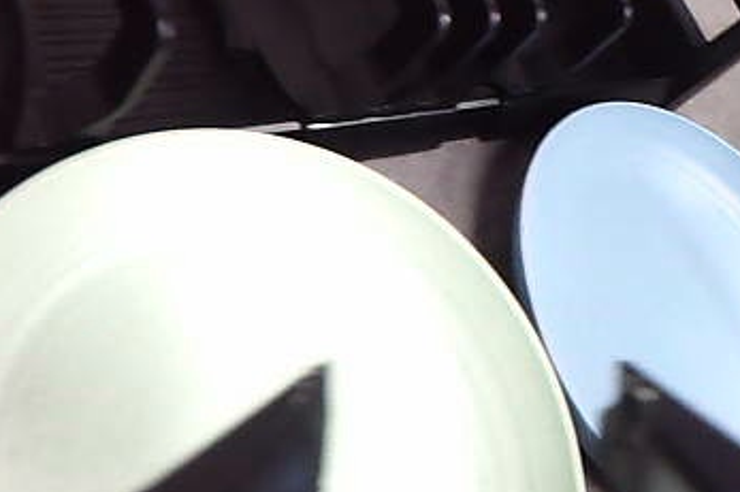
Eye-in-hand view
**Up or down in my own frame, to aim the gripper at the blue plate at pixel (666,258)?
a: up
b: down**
b

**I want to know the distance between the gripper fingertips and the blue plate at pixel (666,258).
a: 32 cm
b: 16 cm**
a

